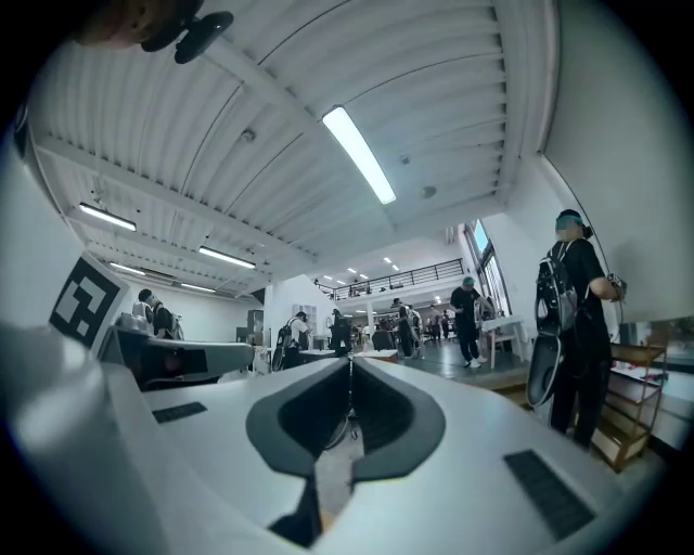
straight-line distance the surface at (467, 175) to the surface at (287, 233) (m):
2.95
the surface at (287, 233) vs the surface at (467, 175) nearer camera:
surface at (467, 175)
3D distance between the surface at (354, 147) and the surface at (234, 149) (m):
1.22
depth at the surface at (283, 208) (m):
2.17
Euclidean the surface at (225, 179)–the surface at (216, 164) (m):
0.23
